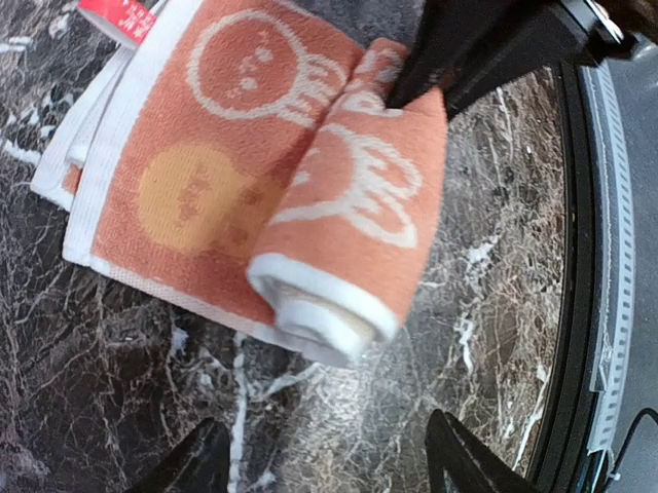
Q1. Judging by the camera view, is the red tag seen at (126, 21) farther away than 30 cm from the gripper's fingertips, straight-line?
A1. nope

Q2. Looking at the image, are the gripper's fingertips to the left or to the right of the towel seen at (254, 190)?
A2. right

Q3. To be placed on the red tag seen at (126, 21), does the towel seen at (254, 190) have to go down or up in the frame?
A3. up

Q4. Would the fingertips move past the towel seen at (254, 190) with the gripper advancing 10 cm?
A4. yep

